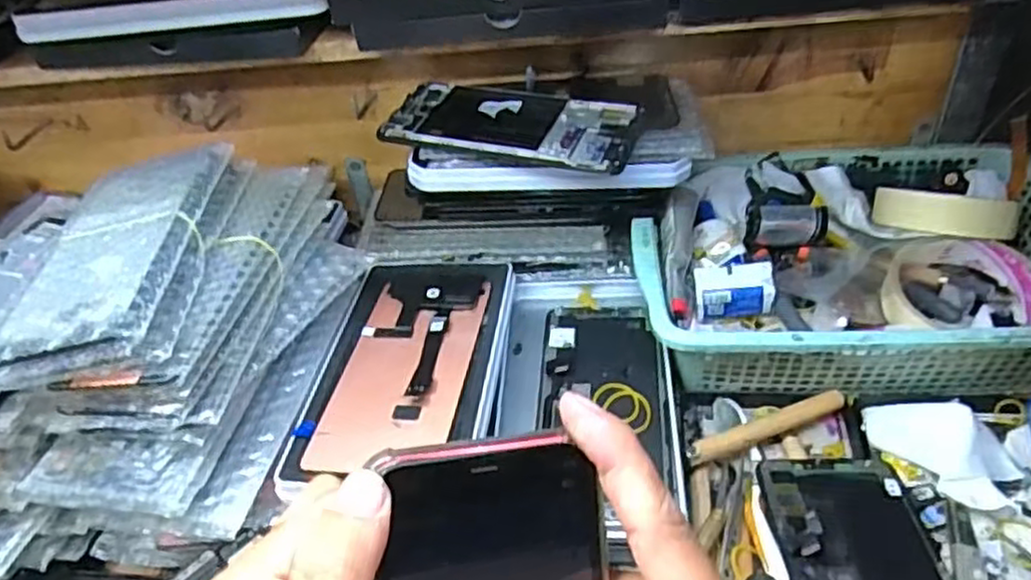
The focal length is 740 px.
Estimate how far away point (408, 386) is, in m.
0.424
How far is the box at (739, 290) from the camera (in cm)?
46.4
